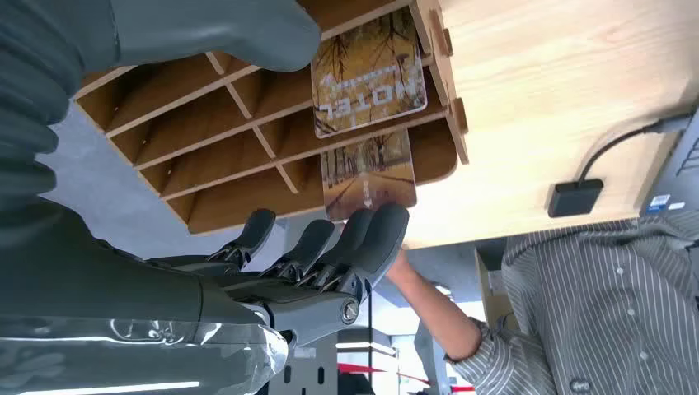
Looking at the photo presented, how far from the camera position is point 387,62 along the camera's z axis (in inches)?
5.80

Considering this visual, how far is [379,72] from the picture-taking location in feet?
0.487

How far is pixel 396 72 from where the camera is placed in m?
0.145

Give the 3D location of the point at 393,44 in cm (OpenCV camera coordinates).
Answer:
(1.9, -6.6, 14.8)

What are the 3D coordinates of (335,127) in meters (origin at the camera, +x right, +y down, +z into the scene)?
(-0.005, -0.032, 0.153)

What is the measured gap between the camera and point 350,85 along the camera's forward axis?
153 mm

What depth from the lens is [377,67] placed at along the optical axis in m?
0.149

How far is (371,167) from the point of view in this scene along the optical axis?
17.5cm

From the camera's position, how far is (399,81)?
144 mm

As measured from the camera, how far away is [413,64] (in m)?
0.143

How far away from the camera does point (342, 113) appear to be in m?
0.152

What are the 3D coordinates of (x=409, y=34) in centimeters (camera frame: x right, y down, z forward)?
(2.5, -7.0, 14.6)
